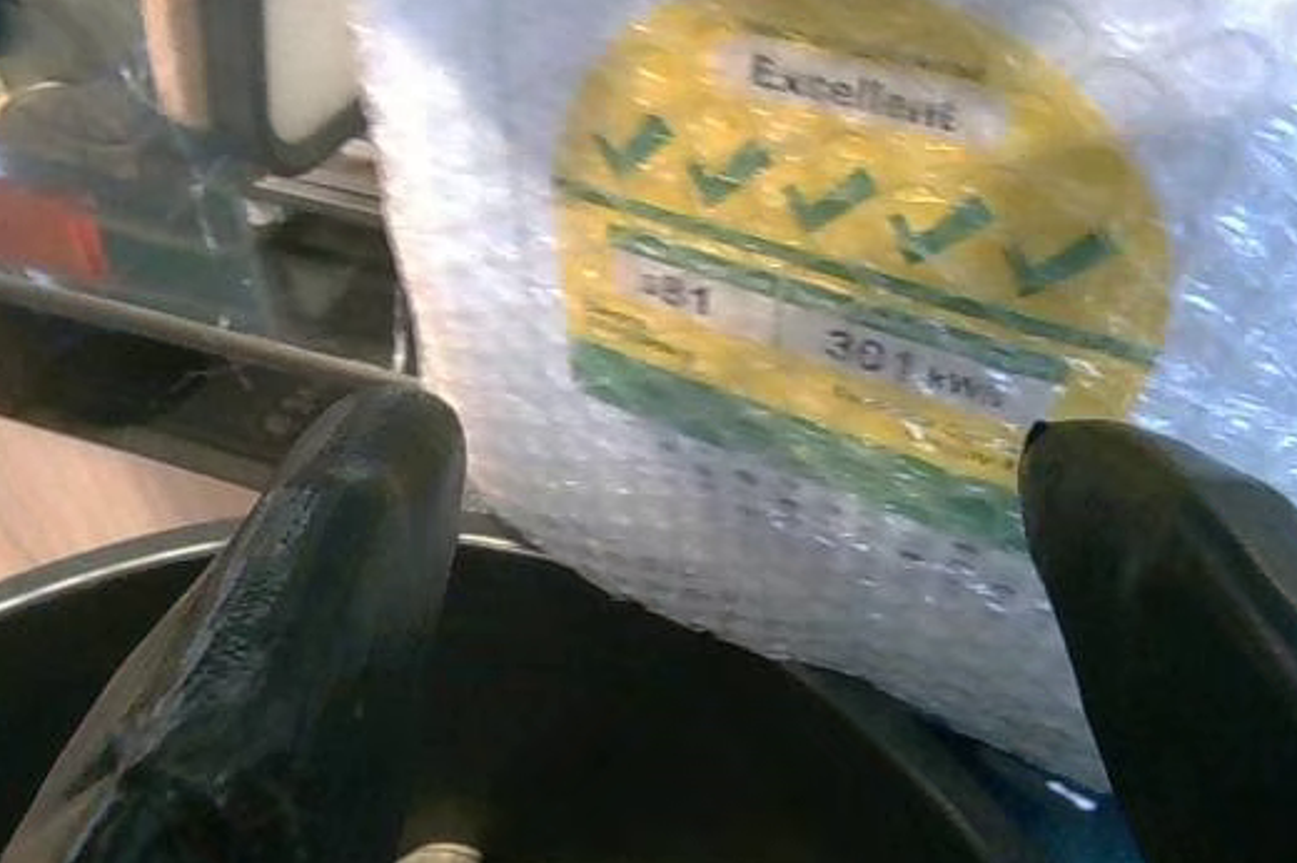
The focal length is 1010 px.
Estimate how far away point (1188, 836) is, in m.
0.072
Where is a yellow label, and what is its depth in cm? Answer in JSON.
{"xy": [859, 240], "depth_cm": 13.1}
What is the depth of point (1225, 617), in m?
0.068
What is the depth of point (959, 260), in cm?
12.6
